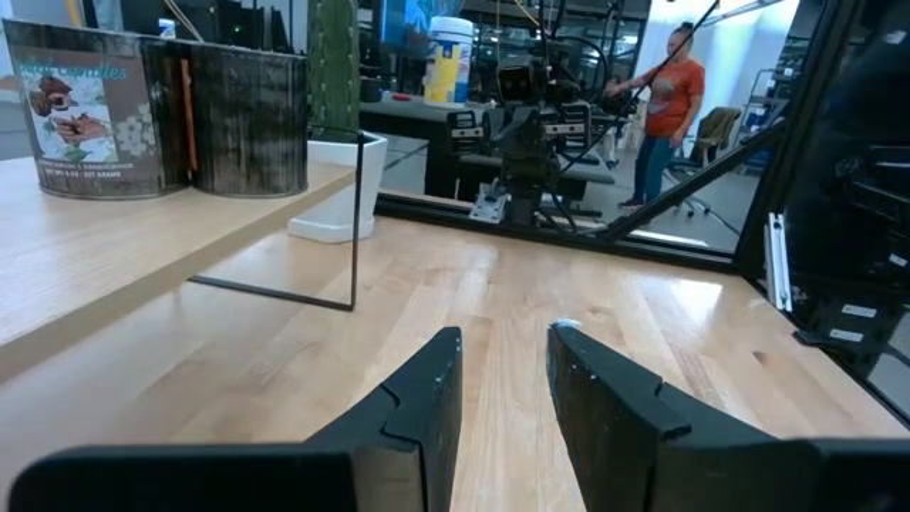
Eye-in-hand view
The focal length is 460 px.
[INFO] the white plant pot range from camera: 63 cm.
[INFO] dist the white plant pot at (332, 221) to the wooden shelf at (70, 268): 45 cm.
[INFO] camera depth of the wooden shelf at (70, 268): 18 cm.
